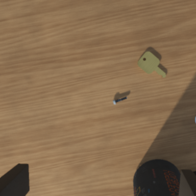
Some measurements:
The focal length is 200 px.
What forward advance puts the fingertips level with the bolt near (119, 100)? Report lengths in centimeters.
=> 17
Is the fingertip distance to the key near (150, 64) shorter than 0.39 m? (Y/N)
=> Y
